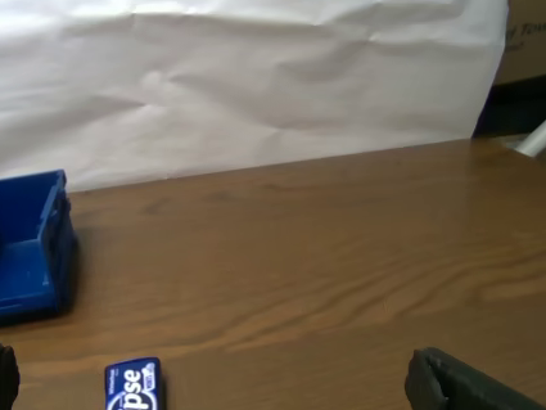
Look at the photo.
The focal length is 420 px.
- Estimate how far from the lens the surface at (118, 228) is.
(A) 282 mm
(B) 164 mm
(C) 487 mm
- C
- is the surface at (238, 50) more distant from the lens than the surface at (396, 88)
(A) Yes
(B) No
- B
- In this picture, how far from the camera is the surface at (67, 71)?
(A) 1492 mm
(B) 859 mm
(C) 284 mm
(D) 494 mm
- D
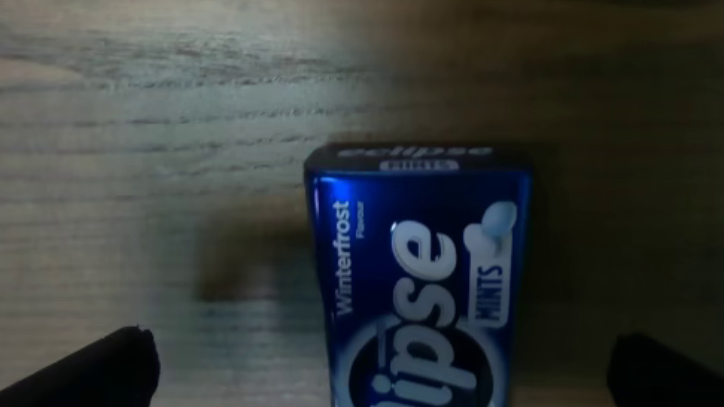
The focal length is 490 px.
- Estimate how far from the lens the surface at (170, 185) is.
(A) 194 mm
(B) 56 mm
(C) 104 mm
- C
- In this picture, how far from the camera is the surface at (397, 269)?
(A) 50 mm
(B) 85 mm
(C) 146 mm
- B
